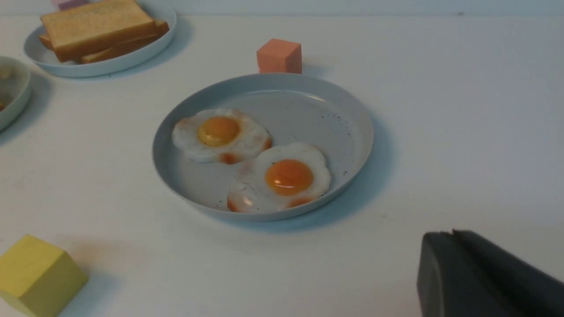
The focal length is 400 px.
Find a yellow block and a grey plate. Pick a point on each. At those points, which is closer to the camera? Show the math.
Yellow block: pixel (37, 275), depth ≈ 23.2 cm
Grey plate: pixel (352, 114), depth ≈ 36.3 cm
Comparison: 23.2 < 36.3
Answer: yellow block
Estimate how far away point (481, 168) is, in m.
0.315
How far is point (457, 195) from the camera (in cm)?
29.7
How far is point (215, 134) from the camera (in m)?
0.348
